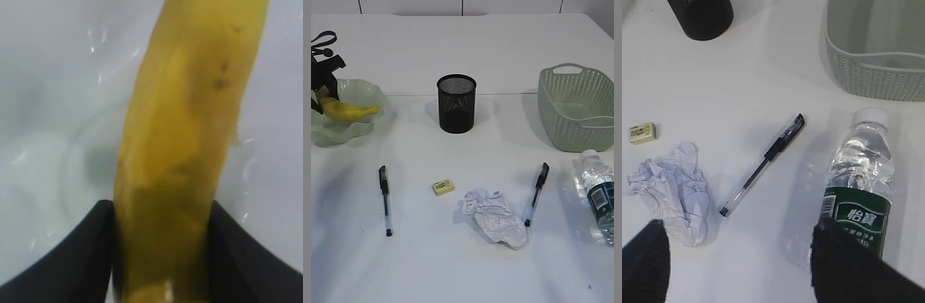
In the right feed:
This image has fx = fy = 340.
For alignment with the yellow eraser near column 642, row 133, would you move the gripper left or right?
Left.
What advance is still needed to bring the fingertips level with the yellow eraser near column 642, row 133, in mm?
Around 327 mm.
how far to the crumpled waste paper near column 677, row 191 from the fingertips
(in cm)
Around 25.1 cm.
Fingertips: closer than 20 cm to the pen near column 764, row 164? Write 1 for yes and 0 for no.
0
